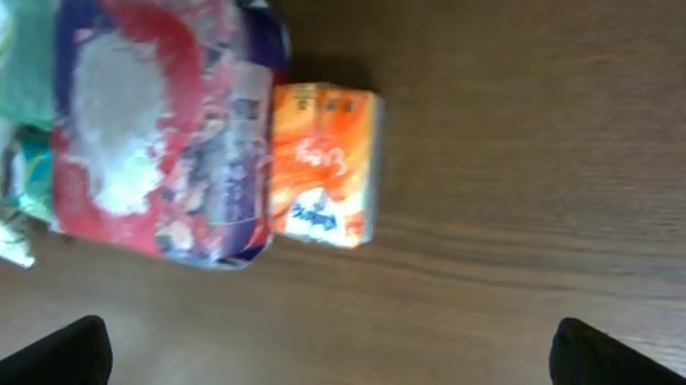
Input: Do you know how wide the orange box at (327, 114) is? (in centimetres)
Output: I'd say 5.3 cm.
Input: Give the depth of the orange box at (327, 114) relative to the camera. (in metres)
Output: It's roughly 0.214 m from the lens.
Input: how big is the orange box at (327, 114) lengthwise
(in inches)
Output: It's about 3.1 in long.
